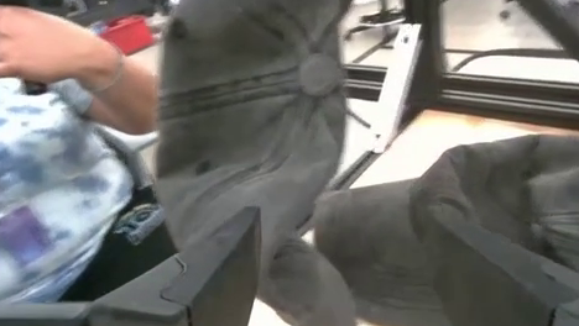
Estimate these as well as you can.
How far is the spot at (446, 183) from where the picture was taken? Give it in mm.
285 mm.

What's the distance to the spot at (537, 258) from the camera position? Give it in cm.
It's about 7.3 cm away.

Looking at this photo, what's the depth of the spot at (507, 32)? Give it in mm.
2661 mm.

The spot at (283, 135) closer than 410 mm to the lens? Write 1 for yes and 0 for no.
1

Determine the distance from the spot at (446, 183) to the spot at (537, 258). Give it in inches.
It comes to 8.8 in.

